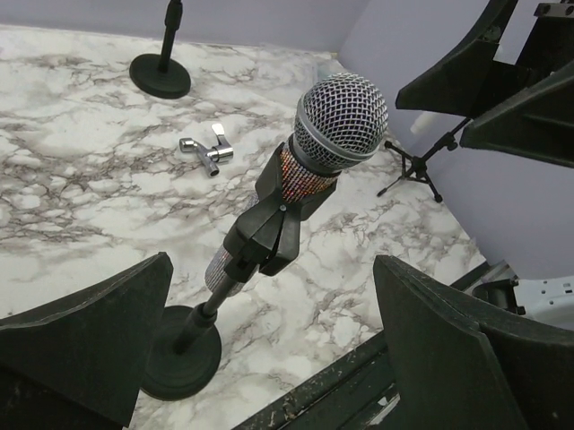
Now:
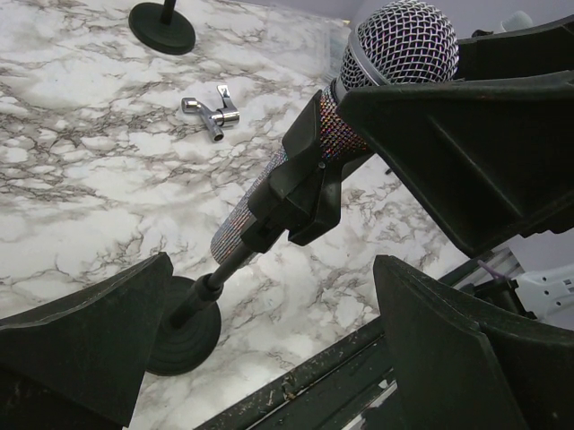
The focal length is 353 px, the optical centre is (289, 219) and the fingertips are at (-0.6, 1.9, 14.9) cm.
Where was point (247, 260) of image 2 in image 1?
[234, 289]
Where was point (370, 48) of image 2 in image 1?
[312, 114]
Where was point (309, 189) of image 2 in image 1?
[272, 229]
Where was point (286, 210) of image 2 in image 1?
[252, 248]
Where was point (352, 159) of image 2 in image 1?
[310, 200]
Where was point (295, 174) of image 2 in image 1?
[259, 216]
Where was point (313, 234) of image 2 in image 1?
[277, 267]
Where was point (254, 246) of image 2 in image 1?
[236, 277]
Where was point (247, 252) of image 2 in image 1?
[232, 282]
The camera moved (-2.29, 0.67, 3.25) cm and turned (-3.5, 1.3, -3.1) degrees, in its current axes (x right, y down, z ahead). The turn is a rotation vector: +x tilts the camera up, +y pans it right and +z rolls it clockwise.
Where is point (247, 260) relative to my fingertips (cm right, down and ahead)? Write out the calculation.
In image 1: (234, 289)
Lens distortion: small
With the camera's turn undone = (234, 289) rotated by (3.5, -1.3, 3.1) degrees = (223, 264)
Shift in x = 223 - 247 = -24 px
Pixels from centre = 223 - 289 = -66 px
Depth = (focal length · move right - pixels from centre · move ahead) / shift = (353 · (-2.29) - (-66) · 3.25) / (-24) = (-808.37 - (-214.5)) / (-24) = -593.87 / (-24) = 24.7 cm
Right of the camera = (x - centre x) · depth / focal length = (247 - 289) · 24.7 / 353 = -2.9 cm
Down from the camera = (y - centre y) · depth / focal length = (260 - 219) · 24.7 / 353 = 2.9 cm
Offset = (right, down, depth) - fingertips = (-2.9, 2.9, 24.7) - (-0.6, 1.9, 14.9) = (-2.3, 1.0, 9.8) cm
Between the fingers? no
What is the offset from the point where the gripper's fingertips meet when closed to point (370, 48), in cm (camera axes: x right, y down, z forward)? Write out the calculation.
In image 1: (312, 114)
Lens distortion: small
With the camera's turn undone = (312, 114) rotated by (3.5, -1.3, 3.1) degrees = (311, 91)
Shift in x = 311 - 370 = -59 px
Pixels from centre = 311 - 289 = 22 px
Depth = (focal length · move right - pixels from centre · move ahead) / shift = (353 · (-2.29) - 22 · 3.25) / (-59) = (-808.37 - 71.5) / (-59) = -879.87 / (-59) = 14.9 cm
Right of the camera = (x - centre x) · depth / focal length = (370 - 289) · 14.9 / 353 = 3.4 cm
Down from the camera = (y - centre y) · depth / focal length = (48 - 219) · 14.9 / 353 = -7.2 cm
Offset = (right, down, depth) - fingertips = (3.4, -7.2, 14.9) - (-0.6, 1.9, 14.9) = (4.0, -9.1, 0.0) cm
Between the fingers? no
